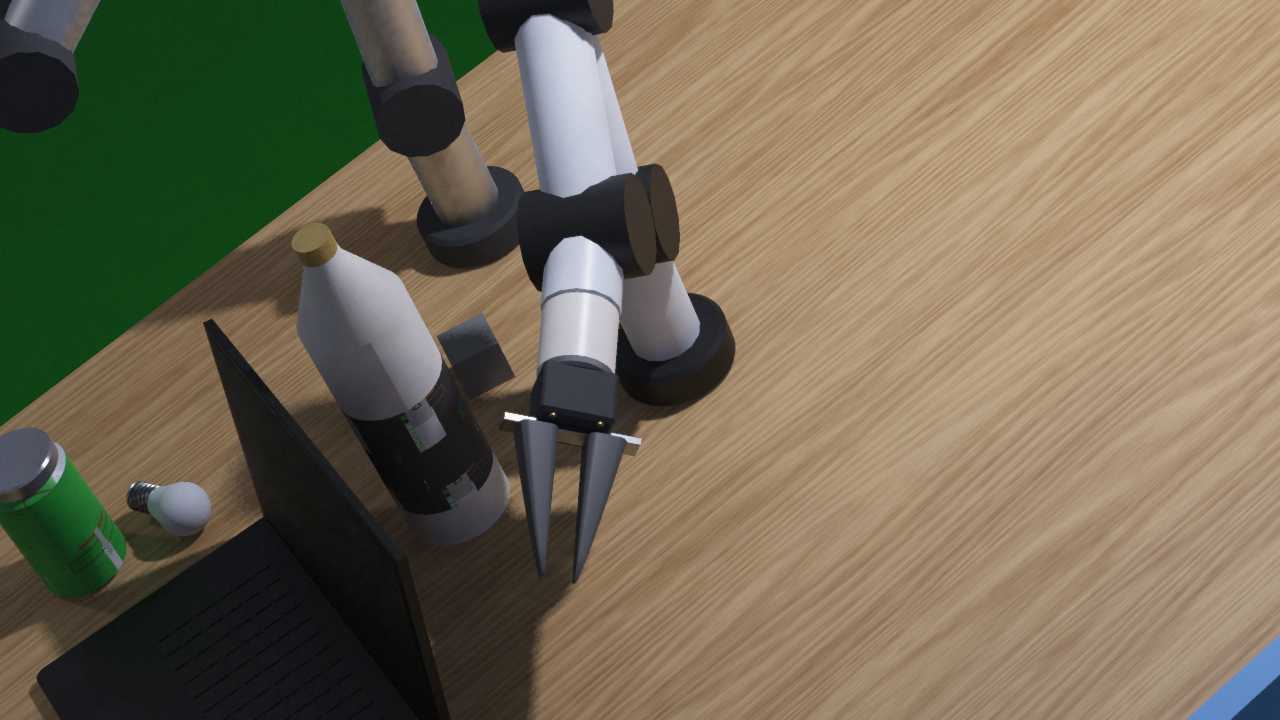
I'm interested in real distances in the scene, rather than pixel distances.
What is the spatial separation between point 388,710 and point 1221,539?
0.634 metres

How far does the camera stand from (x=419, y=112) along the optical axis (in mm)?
2346

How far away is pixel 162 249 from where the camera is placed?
3931 millimetres

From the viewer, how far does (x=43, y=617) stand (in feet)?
7.668

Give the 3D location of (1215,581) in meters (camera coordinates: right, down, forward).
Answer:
(0.407, 0.157, 1.990)

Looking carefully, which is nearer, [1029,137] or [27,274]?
[1029,137]

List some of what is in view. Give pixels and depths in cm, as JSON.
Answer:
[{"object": "jar", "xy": [55, 516], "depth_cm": 227.1}, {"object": "bulb", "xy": [172, 505], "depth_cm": 231.8}]

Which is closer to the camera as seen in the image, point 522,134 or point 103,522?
point 103,522

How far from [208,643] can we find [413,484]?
8.47 inches

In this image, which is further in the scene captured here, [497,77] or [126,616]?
[497,77]

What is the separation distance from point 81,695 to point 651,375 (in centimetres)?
52.2

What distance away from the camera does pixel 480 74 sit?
264.8 centimetres

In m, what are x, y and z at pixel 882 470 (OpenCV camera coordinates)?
(0.186, 0.085, 2.158)

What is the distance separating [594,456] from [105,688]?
52.0 centimetres

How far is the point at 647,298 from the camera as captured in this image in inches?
87.14

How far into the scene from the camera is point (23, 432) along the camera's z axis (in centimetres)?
228.4

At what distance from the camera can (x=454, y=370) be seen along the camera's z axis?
7.636 ft

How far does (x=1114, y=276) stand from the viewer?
2219mm
